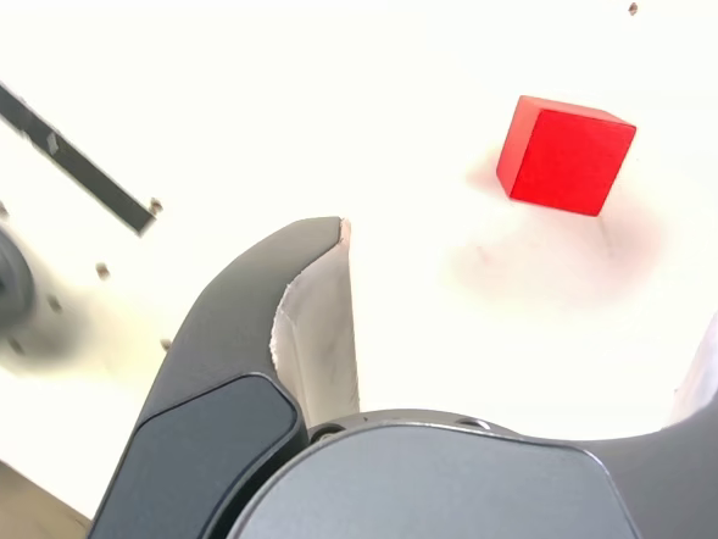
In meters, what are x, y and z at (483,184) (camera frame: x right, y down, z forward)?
(0.065, -0.044, 0.250)

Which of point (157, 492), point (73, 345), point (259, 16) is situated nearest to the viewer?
point (157, 492)

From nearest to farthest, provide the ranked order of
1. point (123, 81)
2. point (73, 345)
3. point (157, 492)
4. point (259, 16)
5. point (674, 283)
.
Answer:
point (157, 492) → point (259, 16) → point (123, 81) → point (674, 283) → point (73, 345)

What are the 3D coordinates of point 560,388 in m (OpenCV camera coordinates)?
(0.128, 0.076, 0.306)

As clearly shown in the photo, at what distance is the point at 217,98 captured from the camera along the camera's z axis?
24.3cm

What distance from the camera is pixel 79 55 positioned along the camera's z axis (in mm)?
239

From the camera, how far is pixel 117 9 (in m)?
0.227

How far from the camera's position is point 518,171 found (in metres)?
0.207

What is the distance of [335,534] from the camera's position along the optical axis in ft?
0.170

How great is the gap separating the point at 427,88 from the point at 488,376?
180 millimetres

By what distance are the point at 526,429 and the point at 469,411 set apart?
40 mm

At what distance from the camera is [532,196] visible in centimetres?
21.0

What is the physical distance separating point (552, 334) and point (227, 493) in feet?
0.866

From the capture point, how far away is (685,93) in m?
0.221

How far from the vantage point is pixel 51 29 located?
23.5 cm

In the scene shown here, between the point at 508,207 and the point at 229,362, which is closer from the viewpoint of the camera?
the point at 229,362

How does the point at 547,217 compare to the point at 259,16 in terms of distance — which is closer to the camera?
the point at 259,16

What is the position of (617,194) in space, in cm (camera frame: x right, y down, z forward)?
(13.2, -3.8, 24.5)

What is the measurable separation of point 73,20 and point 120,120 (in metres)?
0.051

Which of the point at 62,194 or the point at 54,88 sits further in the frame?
the point at 62,194

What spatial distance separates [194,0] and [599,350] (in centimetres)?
29.3

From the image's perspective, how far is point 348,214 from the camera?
0.871ft

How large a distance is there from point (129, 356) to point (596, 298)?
306 mm
